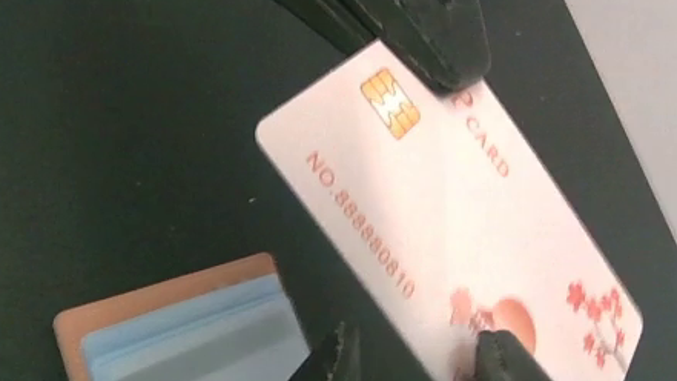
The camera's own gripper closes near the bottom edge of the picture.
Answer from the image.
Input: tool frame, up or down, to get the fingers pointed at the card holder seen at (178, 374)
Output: down
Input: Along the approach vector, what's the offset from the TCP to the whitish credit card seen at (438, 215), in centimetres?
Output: 1.7 centimetres
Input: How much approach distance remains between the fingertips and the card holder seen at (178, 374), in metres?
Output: 0.109 metres
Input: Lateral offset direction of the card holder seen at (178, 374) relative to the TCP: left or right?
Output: left
